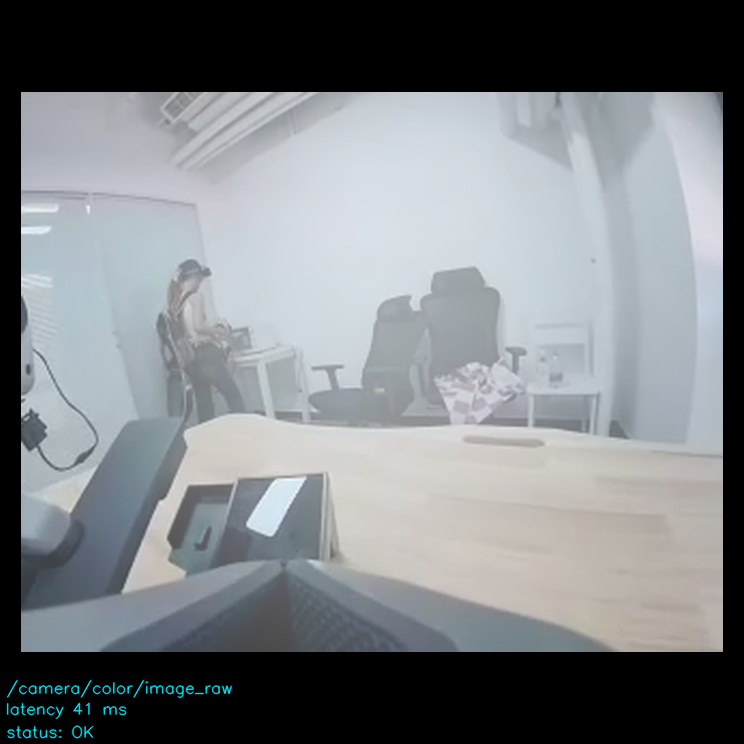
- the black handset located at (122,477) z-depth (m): 0.13
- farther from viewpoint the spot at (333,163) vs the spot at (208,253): spot at (208,253)
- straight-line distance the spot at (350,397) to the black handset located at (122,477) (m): 1.98
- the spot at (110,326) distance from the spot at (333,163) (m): 2.28
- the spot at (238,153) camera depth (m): 2.80
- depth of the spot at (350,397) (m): 2.11
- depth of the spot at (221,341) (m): 2.29
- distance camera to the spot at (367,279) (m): 2.57
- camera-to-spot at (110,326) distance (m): 2.05
